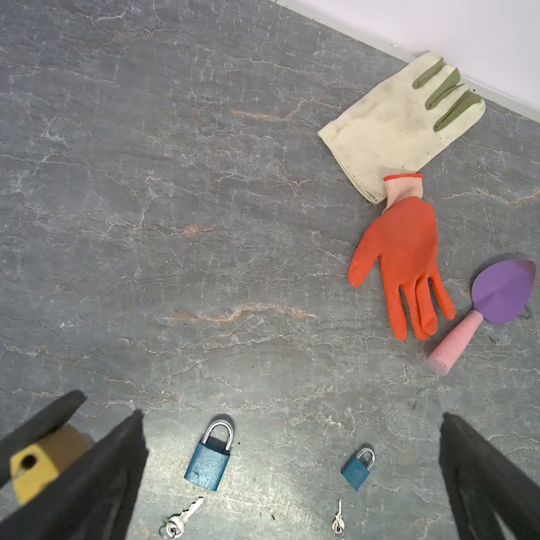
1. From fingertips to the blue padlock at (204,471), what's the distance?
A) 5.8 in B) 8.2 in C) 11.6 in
C
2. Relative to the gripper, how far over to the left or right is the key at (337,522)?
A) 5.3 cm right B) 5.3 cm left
A
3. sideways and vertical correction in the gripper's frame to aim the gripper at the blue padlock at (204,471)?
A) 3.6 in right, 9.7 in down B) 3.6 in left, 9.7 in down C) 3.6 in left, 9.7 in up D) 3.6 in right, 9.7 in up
B
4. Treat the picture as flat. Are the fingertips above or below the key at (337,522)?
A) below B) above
B
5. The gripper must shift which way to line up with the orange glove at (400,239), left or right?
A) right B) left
A
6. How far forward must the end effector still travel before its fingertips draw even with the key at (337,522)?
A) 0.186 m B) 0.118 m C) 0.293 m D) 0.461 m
B
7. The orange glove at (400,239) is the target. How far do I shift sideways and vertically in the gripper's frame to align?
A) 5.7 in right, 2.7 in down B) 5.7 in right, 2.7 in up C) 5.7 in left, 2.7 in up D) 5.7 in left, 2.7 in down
A
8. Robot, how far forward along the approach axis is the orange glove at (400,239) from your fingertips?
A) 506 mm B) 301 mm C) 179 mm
B
